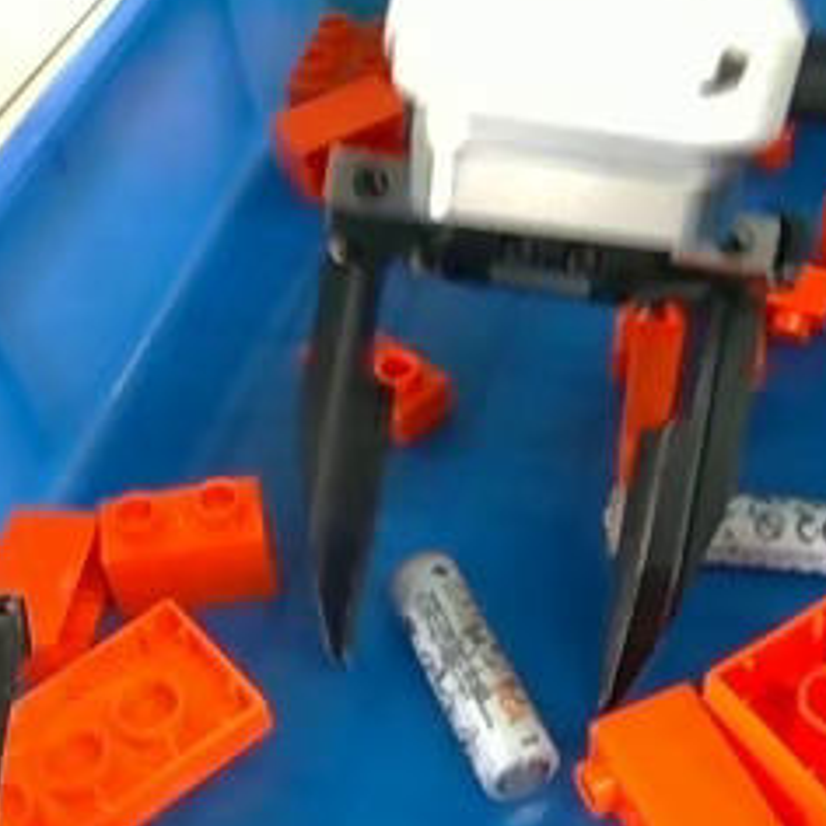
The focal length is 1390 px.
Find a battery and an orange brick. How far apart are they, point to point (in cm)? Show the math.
Battery: at (495, 722), depth: about 22.6 cm
Orange brick: at (190, 547), depth: about 24.8 cm
Offset across the image: about 6.0 cm
Depth offset = 24.8 - 22.6 = 2.2 cm
Distance = sqrt(offset across the image^2 + depth offset^2) = sqrt(6.0^2 + 2.2^2) = 6.4 cm
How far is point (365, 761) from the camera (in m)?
0.236
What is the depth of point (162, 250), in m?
0.307
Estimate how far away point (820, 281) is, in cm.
28.1
